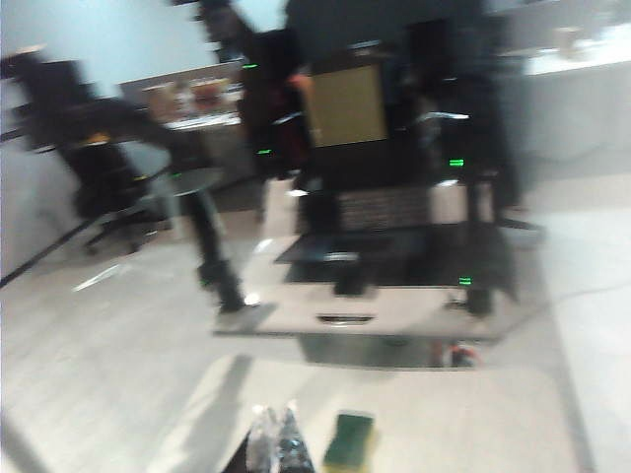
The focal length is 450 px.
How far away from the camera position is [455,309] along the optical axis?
3.369 feet

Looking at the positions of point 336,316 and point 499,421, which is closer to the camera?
point 499,421

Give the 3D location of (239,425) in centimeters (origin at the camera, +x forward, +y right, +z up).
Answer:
(88.9, -16.2, -37.6)

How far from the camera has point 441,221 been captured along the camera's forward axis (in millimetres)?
1359

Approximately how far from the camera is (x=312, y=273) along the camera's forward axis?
127.6cm

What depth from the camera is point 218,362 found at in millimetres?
1070

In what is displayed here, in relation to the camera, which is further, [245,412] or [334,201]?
[334,201]

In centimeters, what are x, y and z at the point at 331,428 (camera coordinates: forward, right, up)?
(84.0, 2.0, -36.1)

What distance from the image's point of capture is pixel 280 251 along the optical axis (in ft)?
4.64

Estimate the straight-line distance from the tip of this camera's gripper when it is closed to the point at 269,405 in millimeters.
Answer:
884

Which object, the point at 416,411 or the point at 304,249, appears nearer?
the point at 416,411

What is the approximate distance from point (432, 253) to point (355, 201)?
0.34 m

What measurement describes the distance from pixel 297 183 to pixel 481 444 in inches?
40.46

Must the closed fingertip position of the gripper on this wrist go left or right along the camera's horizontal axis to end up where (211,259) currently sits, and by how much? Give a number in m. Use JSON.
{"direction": "left", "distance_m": 0.262}

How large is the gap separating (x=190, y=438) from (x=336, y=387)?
11.92 inches

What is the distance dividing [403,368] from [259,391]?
1.013 ft

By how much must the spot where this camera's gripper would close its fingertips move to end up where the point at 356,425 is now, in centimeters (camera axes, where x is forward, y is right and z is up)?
(71.8, 7.3, -30.7)

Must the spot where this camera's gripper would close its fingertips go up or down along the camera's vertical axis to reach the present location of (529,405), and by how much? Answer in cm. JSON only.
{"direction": "down", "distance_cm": 26.9}

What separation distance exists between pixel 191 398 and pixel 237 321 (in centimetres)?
22.3

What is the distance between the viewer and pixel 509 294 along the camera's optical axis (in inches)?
41.93

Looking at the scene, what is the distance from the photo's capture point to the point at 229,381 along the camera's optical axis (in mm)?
1004

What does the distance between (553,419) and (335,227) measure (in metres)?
0.84

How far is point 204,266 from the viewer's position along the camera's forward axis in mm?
1110

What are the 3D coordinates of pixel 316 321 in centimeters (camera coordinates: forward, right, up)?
(108.3, -1.0, -21.0)

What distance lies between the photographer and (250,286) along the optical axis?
4.181ft
